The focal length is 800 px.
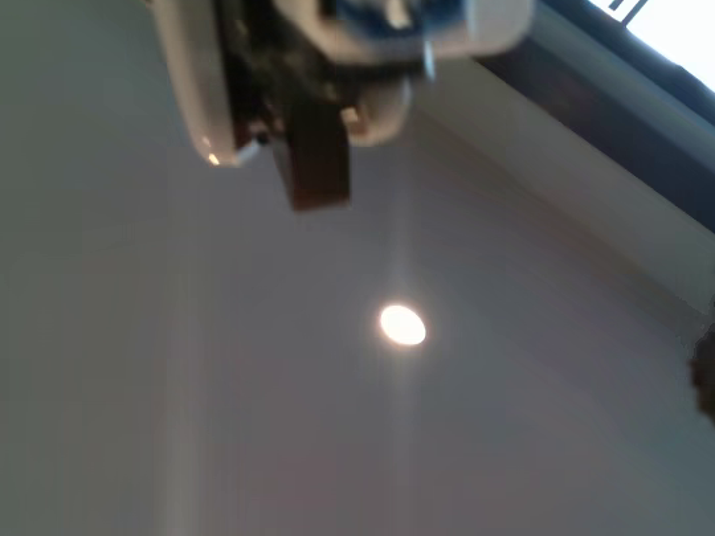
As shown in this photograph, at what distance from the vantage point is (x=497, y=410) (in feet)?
5.830

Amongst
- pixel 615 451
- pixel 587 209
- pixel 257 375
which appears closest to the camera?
pixel 257 375

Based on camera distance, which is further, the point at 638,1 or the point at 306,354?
the point at 638,1

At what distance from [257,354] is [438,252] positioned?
0.498 m

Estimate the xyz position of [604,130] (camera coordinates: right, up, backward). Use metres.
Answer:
(0.752, 0.420, -2.493)

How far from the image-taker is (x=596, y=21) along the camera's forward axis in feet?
8.748

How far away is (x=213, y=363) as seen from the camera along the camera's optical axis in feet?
5.000

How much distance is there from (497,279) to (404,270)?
0.803 ft

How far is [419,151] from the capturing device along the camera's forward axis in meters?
1.866

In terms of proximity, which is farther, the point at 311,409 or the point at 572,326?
the point at 572,326

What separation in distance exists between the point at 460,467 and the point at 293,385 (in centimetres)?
40.6

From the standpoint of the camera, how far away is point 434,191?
1859 mm

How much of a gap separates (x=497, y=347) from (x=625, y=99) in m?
1.008

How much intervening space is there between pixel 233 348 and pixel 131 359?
7.68 inches

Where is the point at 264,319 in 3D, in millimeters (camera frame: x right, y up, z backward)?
(-185, -102, -1589)

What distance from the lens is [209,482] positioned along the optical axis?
1482 mm

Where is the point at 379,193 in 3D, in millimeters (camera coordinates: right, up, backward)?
(48, 164, -1780)

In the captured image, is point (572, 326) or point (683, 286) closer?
point (572, 326)

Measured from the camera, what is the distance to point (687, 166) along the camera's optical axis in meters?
2.453

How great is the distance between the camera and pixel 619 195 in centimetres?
221.4

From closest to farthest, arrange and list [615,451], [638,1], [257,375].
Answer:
[257,375], [615,451], [638,1]

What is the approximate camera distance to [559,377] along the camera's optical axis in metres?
1.865

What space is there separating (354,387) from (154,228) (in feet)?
1.678
